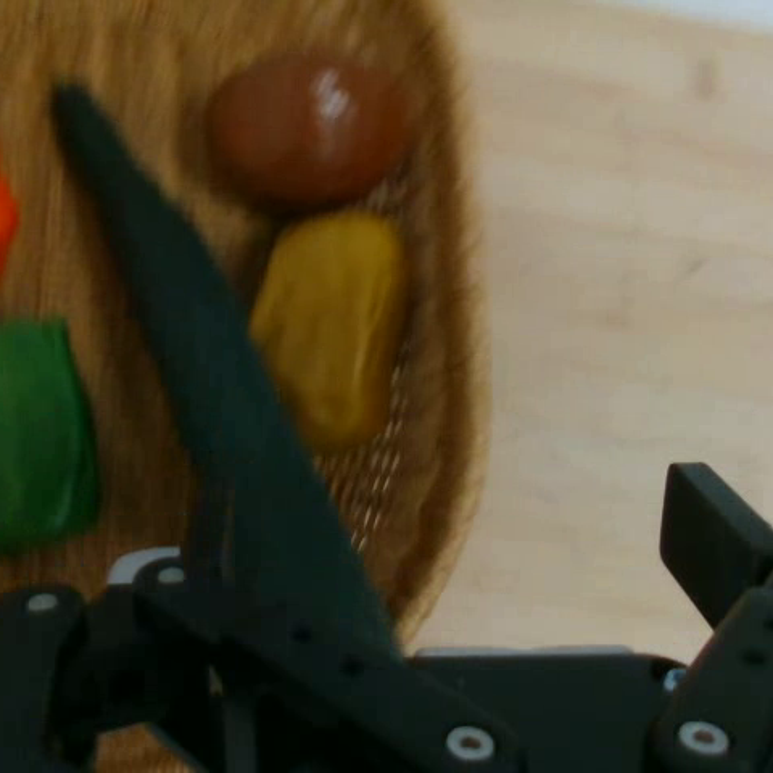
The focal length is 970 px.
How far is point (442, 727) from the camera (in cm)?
9.7
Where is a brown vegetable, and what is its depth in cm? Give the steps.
Location: (306, 128)
Edges: (206, 138), (415, 126)
Apparent span = √((415 − 206)² + (138 − 126)²) = 209 px
Physical span ≈ 8.1 cm
Distance from the camera = focal length × physical span ÷ apparent span = 970 × 8.1 ÷ 209 = 37.6 cm
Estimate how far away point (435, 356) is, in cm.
35.2
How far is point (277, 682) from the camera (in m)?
0.112
